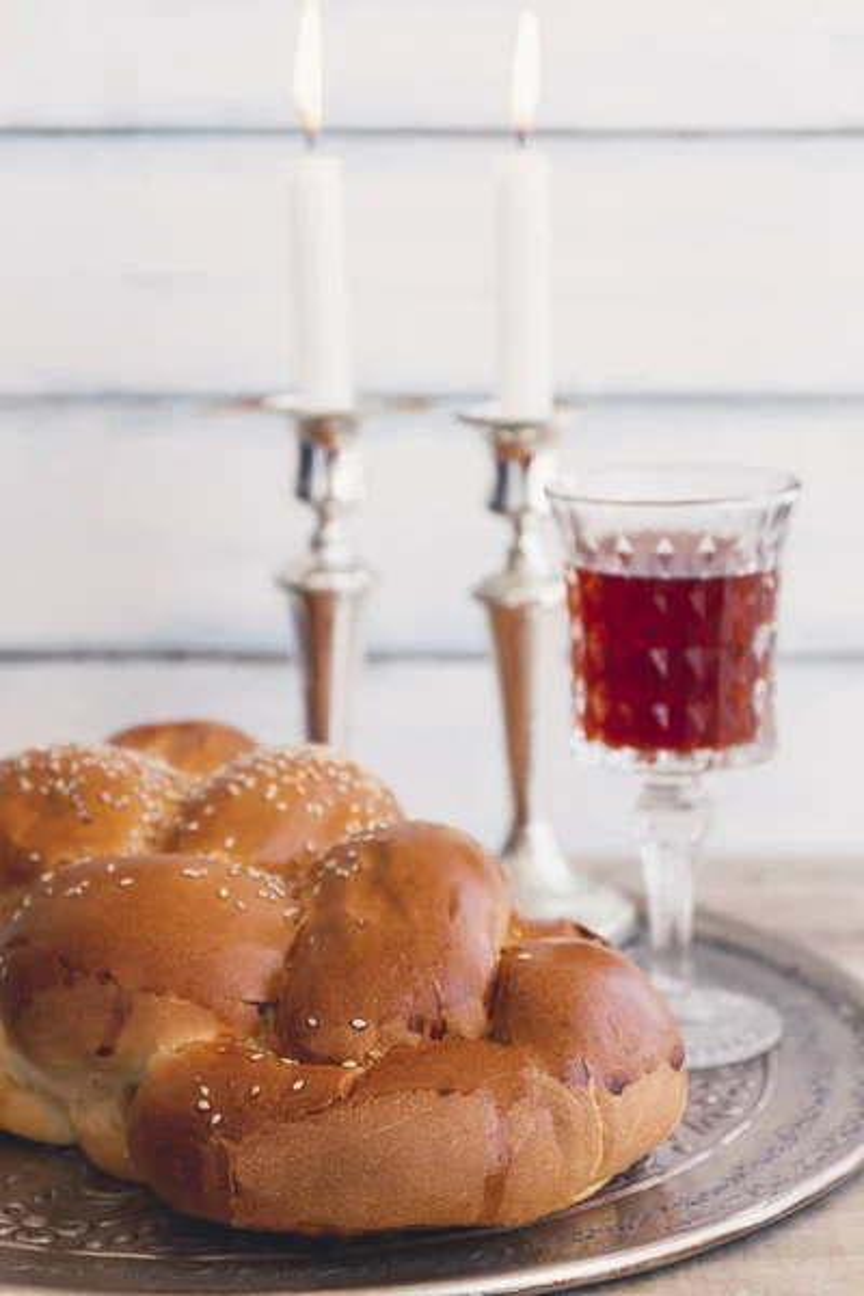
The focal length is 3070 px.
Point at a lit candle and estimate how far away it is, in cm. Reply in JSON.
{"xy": [523, 253], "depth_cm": 92.7}
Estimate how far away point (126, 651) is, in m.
1.108
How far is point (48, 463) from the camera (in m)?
1.091
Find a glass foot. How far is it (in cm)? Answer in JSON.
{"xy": [722, 1024], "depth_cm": 85.1}
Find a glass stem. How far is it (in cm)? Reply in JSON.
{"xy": [670, 871], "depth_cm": 88.1}
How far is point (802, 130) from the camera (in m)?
1.077
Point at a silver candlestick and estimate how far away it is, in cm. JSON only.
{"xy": [525, 672], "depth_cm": 95.7}
